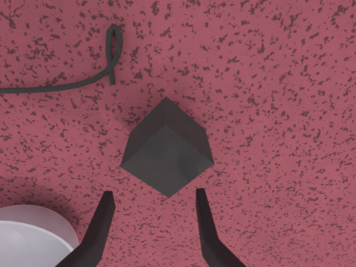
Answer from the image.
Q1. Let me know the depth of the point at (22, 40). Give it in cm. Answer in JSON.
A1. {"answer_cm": 11.9}

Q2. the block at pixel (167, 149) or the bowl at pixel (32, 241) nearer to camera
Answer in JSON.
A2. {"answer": "block"}

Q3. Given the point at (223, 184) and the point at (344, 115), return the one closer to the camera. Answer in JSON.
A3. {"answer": "point at (344, 115)"}

